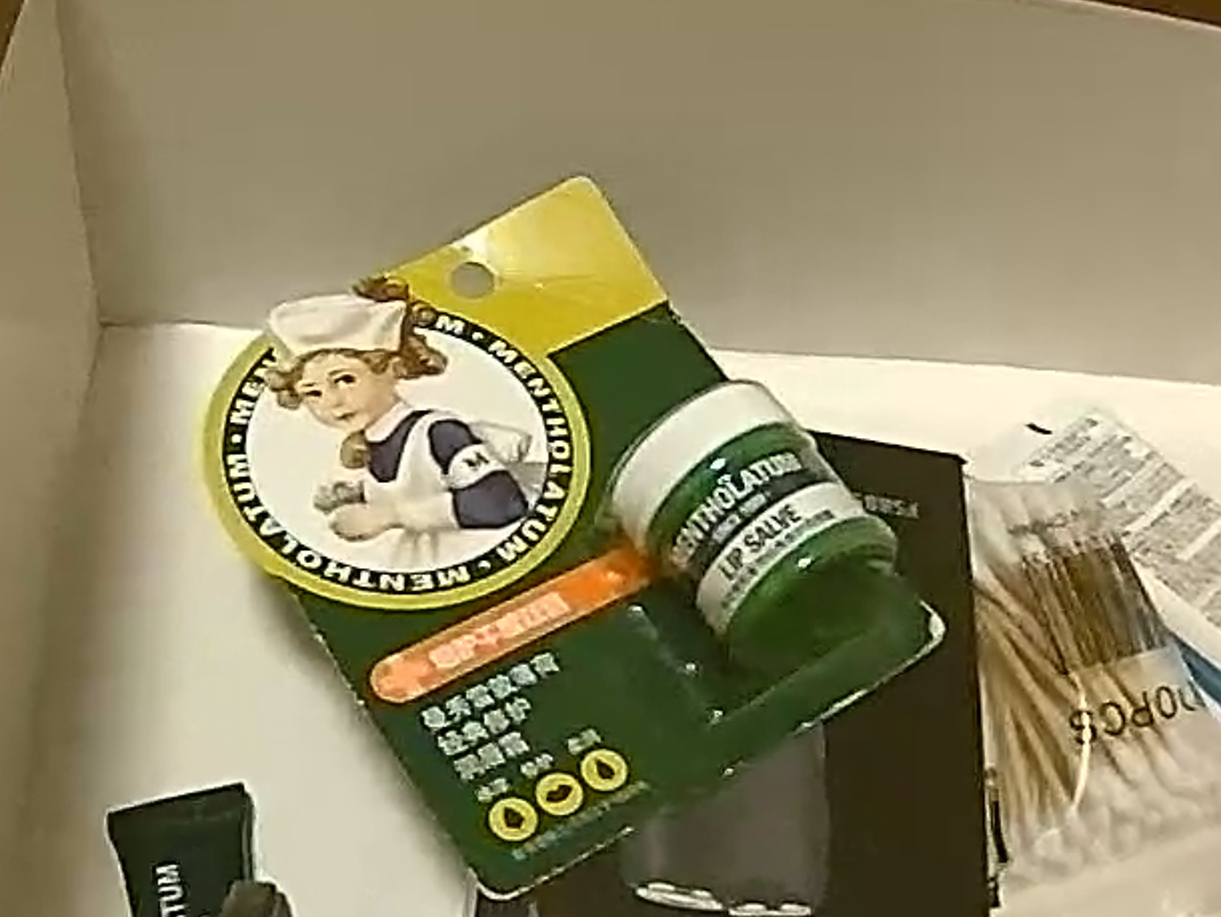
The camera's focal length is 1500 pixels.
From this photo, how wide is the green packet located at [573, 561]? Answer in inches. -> approximately 3.0 inches
